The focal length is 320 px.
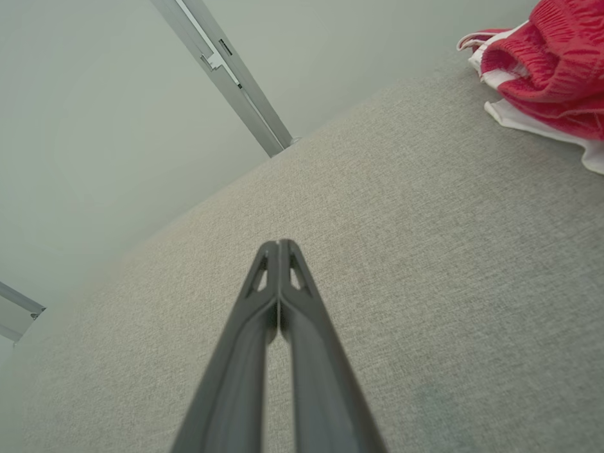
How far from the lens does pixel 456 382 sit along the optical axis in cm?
15.6

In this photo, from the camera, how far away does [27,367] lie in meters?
0.40

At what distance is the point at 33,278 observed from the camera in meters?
0.85

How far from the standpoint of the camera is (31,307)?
2.931ft

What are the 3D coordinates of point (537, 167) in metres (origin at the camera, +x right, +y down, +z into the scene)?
(0.141, -0.035, 0.203)

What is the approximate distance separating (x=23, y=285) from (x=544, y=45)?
4.018 ft

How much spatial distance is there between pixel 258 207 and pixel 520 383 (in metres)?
0.26

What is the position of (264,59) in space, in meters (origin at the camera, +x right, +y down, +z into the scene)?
(-0.074, -0.326, 0.611)

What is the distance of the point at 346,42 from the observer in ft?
1.99

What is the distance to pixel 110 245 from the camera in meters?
0.82

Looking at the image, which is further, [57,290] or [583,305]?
[57,290]

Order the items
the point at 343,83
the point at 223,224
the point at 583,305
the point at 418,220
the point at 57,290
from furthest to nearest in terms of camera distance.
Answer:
1. the point at 57,290
2. the point at 343,83
3. the point at 223,224
4. the point at 418,220
5. the point at 583,305

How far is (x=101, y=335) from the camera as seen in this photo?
337mm

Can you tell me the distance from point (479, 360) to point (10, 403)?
1.711ft

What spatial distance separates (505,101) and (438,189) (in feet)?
0.30

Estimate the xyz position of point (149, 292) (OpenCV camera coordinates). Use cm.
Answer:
(-17.3, 7.6, 34.4)

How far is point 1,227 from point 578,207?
108.9 cm

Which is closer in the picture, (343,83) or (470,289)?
(470,289)

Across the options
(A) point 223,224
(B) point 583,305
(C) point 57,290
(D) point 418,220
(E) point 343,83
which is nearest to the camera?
(B) point 583,305

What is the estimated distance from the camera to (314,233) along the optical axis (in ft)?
0.86

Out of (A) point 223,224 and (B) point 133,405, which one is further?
(A) point 223,224

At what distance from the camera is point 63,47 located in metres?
0.54

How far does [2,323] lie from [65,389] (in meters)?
0.80
